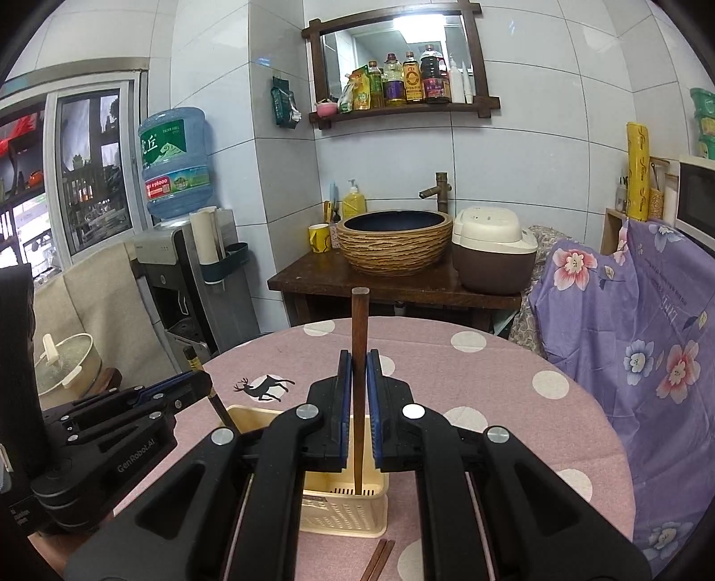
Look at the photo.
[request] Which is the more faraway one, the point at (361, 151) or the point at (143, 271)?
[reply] the point at (361, 151)
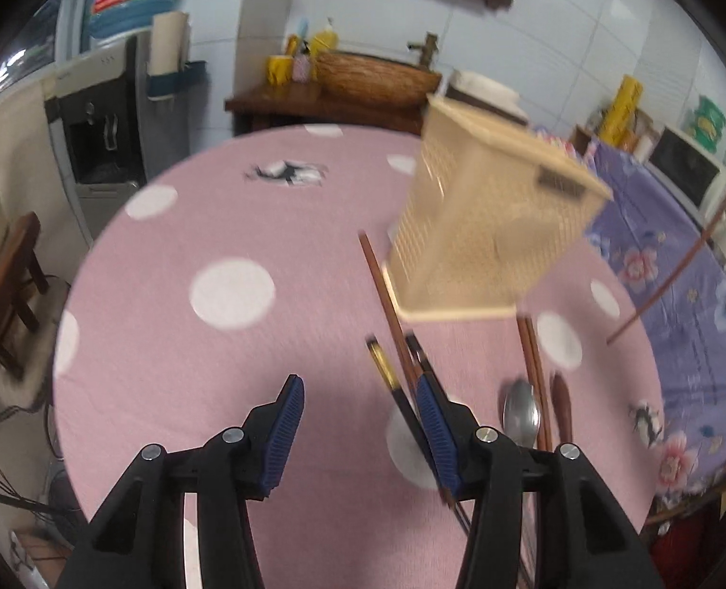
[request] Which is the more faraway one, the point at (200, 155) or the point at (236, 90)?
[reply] the point at (236, 90)
